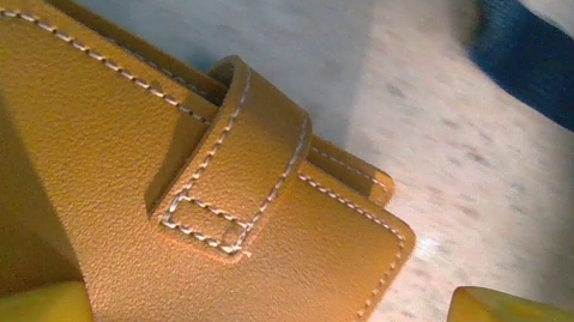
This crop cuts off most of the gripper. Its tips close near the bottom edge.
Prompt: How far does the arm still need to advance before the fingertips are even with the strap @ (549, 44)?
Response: Around 73 millimeters to go.

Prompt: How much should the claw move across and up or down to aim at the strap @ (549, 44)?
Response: 85 millimeters right and 35 millimeters up to line up with the strap @ (549, 44).

